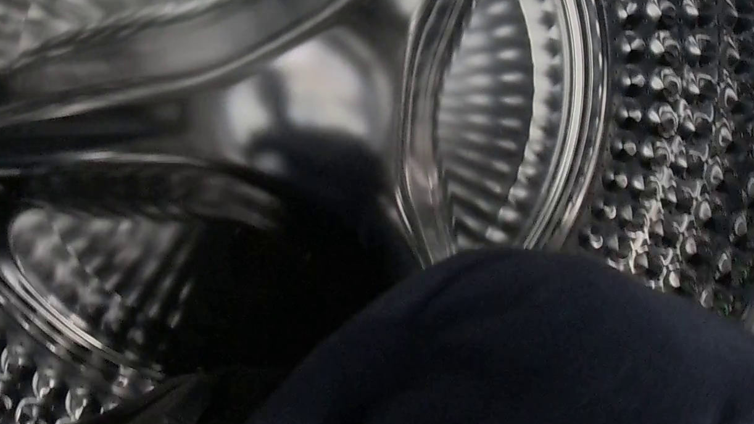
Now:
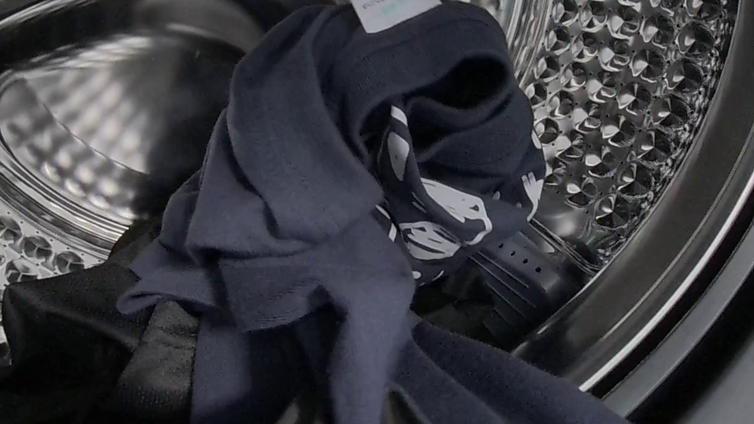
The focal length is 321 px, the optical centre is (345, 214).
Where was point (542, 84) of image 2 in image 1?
[584, 249]
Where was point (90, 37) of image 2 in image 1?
[119, 189]
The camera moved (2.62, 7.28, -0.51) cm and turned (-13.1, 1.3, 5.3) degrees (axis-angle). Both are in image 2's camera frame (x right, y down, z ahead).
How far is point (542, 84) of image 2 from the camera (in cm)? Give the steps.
Match in image 1: (584, 249)
Lens distortion: too large to triangulate
Depth: about 24.8 cm
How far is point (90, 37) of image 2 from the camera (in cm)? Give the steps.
Match in image 1: (119, 189)
Lens distortion: too large to triangulate
Depth: about 14.7 cm
